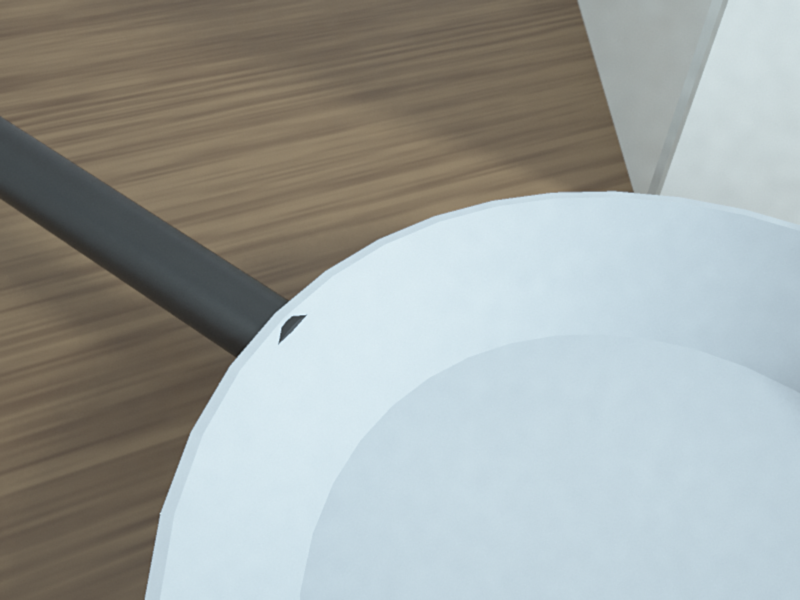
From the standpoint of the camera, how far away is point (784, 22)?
237mm

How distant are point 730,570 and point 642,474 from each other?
33mm

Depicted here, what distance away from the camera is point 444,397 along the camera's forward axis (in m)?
0.229

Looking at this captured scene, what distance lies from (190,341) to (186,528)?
0.332ft

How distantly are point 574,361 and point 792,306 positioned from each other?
0.233 feet

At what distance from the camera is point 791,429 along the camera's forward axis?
0.734 ft

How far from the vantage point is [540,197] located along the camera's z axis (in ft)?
0.774

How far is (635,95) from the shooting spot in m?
0.317

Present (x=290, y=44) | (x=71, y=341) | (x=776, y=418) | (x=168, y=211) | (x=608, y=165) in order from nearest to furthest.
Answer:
1. (x=776, y=418)
2. (x=71, y=341)
3. (x=168, y=211)
4. (x=608, y=165)
5. (x=290, y=44)

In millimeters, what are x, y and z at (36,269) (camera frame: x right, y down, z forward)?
(-137, -12, 272)

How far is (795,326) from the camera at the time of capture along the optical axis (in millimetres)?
232

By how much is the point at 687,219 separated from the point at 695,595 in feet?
0.380

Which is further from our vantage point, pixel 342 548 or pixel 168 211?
pixel 168 211

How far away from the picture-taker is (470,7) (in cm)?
43.7

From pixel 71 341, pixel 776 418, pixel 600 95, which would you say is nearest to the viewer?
pixel 776 418

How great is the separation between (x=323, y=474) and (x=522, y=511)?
0.188 feet

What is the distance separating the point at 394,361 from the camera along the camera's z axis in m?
0.225

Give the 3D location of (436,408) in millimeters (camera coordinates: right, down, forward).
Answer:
(11, 34, 226)

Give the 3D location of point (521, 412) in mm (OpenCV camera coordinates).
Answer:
(38, 35, 226)

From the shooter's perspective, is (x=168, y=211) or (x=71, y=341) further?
(x=168, y=211)

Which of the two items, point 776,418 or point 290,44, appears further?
point 290,44

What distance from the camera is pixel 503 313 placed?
0.794 ft

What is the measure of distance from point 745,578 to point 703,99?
162mm
